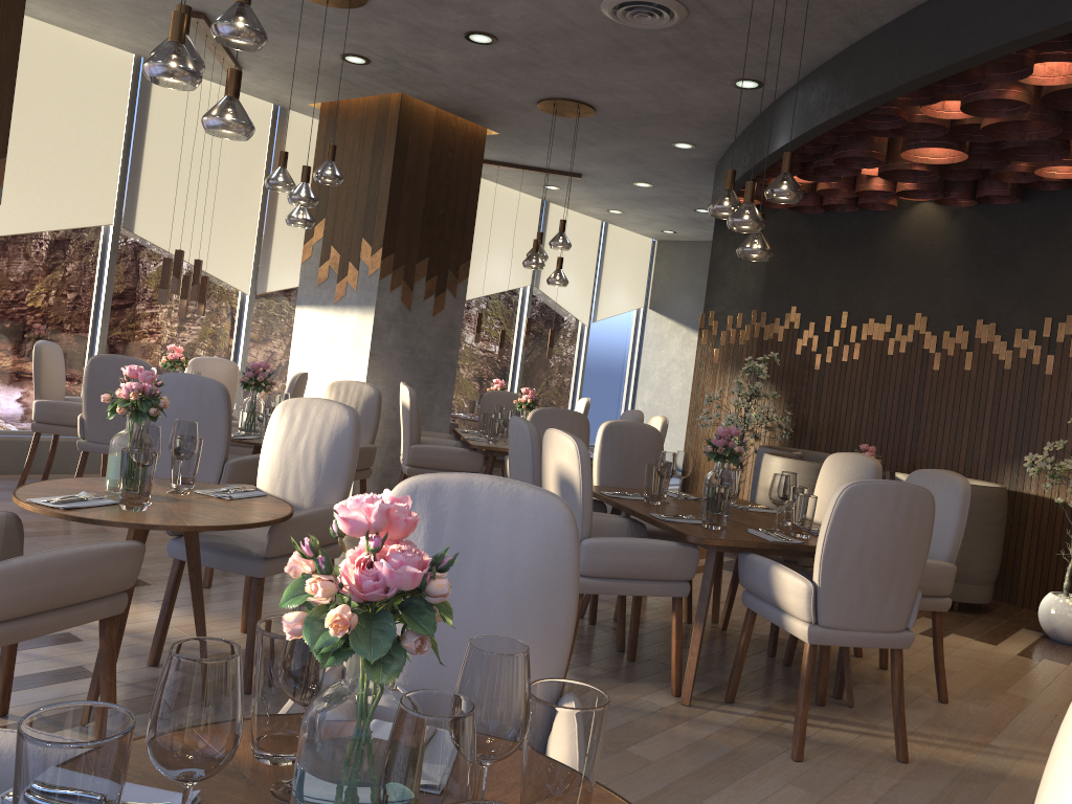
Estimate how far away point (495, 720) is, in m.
1.029
